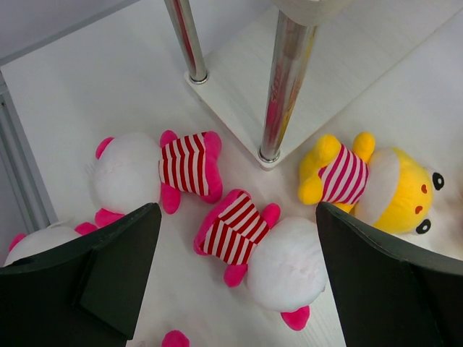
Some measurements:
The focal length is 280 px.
Question: how much left or right till im lined up with the yellow stuffed toy @ <388, 187>
[cm]
Answer: 19.4 right

Question: Camera view: the metal leg @ <179, 18> left or right of the gripper?
Answer: left

Question: How far is it from the fingertips to the pink toy @ <282, 262> (cm)?
Answer: 21.9

Question: Give the along-axis distance from the fingertip plane to the yellow stuffed toy @ <388, 187>. [cm]
Answer: 13.9

